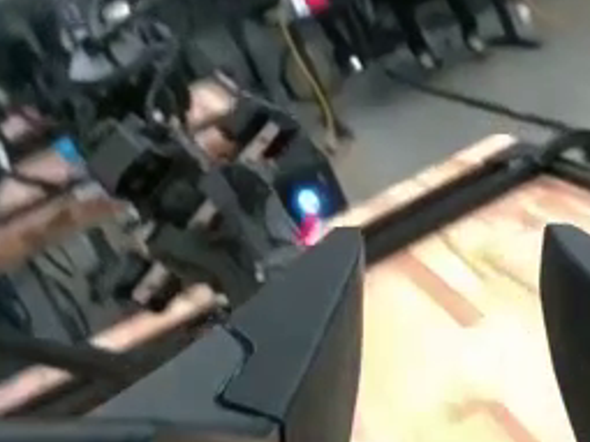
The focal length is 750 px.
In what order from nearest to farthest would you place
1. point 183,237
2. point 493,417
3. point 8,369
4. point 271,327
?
point 271,327 → point 493,417 → point 183,237 → point 8,369

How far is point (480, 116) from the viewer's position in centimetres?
338.4

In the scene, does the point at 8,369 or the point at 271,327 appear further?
the point at 8,369

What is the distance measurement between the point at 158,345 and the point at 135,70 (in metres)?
0.34

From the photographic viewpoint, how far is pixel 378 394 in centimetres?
61.8

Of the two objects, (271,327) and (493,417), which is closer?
(271,327)

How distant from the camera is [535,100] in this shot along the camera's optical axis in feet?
11.32

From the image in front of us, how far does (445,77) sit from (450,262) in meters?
3.70

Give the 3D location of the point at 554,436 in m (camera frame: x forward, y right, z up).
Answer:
(0.488, 0.169, -0.140)

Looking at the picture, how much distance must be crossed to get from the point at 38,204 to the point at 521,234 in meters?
1.31

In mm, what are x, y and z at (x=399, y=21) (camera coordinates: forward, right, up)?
(4085, 581, 1107)

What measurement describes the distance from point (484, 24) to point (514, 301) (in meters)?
3.87

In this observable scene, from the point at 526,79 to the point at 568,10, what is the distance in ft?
2.97

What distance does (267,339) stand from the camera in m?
0.07

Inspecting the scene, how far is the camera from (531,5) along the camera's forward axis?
14.068 ft

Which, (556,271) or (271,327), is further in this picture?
(556,271)

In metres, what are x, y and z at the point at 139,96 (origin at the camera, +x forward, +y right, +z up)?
(0.598, -0.118, 0.098)

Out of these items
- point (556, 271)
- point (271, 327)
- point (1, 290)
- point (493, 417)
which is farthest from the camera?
point (1, 290)

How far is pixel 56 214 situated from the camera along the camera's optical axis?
1.68 m

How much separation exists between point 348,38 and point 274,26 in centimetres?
40.6

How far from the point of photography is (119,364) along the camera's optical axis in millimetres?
812

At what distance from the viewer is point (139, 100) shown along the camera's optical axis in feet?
1.97

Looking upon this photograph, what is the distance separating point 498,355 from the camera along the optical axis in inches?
23.14
